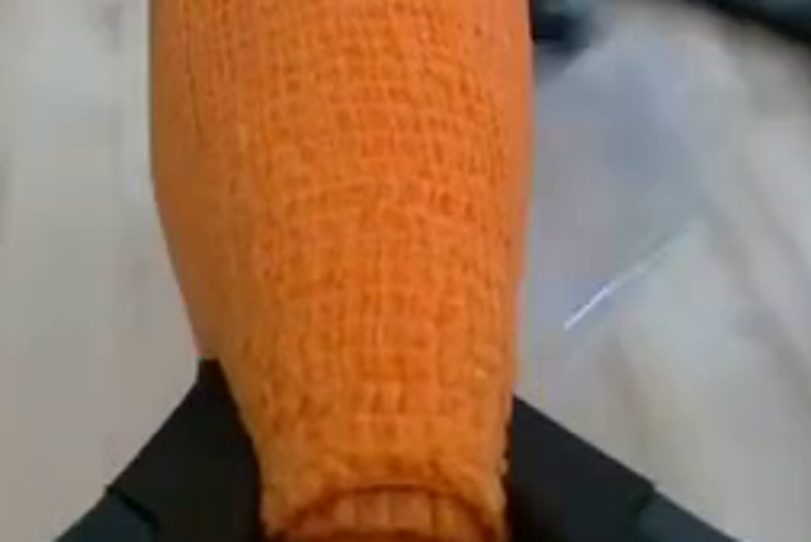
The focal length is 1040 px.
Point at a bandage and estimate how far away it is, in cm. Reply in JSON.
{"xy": [344, 84], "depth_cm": 9.5}
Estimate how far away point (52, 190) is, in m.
0.39
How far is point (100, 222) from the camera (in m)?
0.39
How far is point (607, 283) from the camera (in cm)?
48.9
